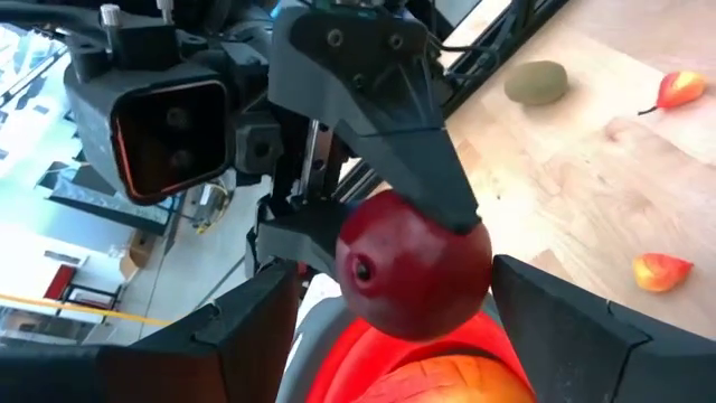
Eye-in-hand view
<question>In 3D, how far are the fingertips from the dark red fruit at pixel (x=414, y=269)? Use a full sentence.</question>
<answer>The distance separating the dark red fruit at pixel (x=414, y=269) from the fingertips is 0.7 inches.</answer>
